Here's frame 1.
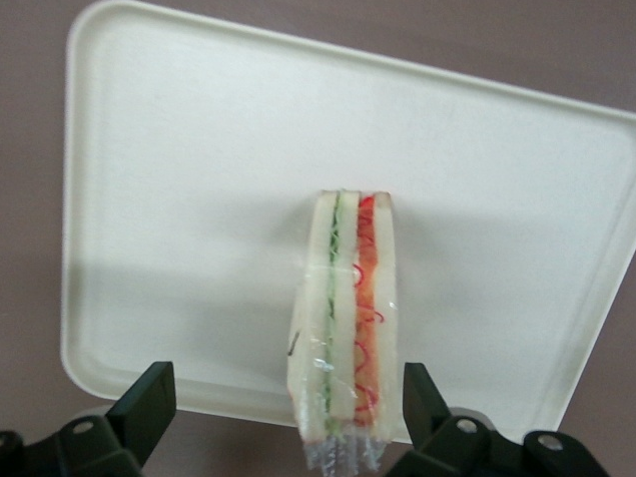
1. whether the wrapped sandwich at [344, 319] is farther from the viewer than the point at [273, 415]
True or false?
False.
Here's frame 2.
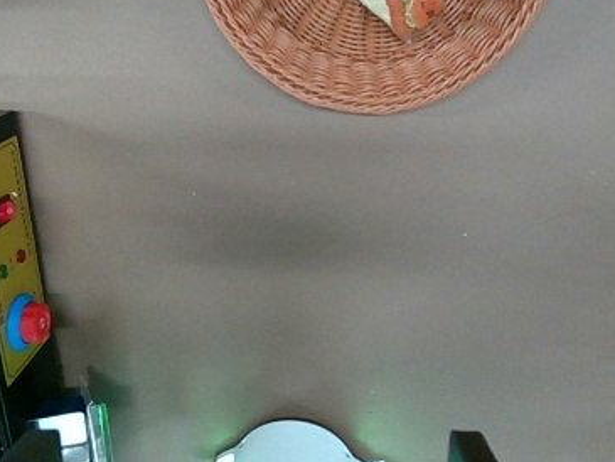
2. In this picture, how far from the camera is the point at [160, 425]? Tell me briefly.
Close to 0.786 m.
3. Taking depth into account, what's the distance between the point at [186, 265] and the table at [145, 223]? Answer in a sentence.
They're about 0.062 m apart.
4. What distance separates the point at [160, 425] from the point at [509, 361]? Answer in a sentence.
They're about 0.414 m apart.
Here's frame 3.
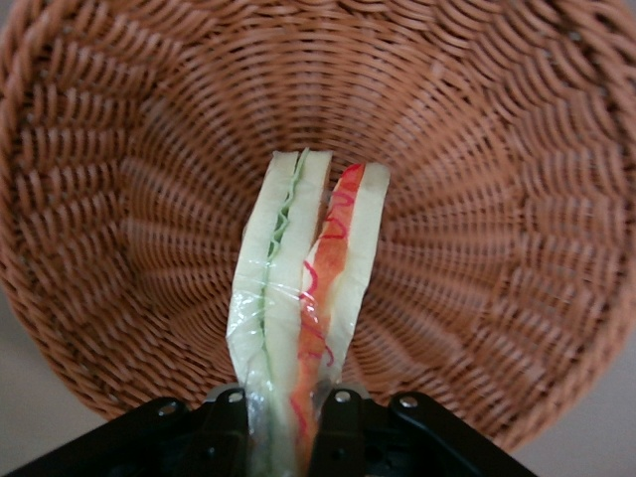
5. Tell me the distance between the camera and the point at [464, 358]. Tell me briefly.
About 0.226 m.
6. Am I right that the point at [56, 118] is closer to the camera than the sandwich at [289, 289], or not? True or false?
False.
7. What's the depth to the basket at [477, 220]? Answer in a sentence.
I'd estimate 0.200 m.
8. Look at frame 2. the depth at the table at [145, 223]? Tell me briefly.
Close to 0.682 m.
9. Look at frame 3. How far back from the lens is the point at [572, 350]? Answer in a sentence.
That's 0.184 m.
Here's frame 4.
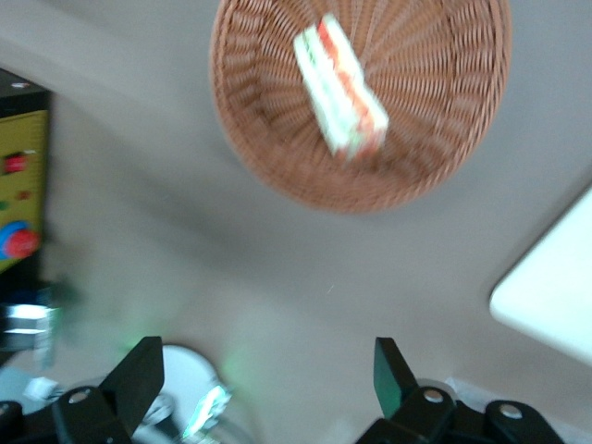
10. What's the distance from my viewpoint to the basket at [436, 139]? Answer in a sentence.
The depth is 0.407 m.
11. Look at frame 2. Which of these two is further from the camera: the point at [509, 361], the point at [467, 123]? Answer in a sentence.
The point at [509, 361] is more distant.
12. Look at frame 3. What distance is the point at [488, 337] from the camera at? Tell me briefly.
Maybe 0.221 m.
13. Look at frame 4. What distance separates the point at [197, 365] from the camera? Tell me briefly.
Maybe 0.619 m.
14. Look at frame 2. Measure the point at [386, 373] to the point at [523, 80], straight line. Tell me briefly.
0.343 m or so.
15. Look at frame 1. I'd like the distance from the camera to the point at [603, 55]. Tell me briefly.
0.240 m from the camera.
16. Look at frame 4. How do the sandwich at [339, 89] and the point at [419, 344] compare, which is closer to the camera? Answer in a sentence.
The sandwich at [339, 89] is closer.
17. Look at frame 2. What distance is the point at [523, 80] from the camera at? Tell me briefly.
Depth: 0.592 m.
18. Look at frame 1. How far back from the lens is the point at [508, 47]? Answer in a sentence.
It's about 0.238 m away.
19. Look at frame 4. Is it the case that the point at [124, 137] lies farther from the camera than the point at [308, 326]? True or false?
False.
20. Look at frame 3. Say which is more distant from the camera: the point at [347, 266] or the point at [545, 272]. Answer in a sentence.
It's the point at [545, 272].
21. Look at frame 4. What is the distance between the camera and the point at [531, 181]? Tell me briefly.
Roughly 0.432 m.
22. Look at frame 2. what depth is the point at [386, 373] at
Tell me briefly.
About 0.729 m.
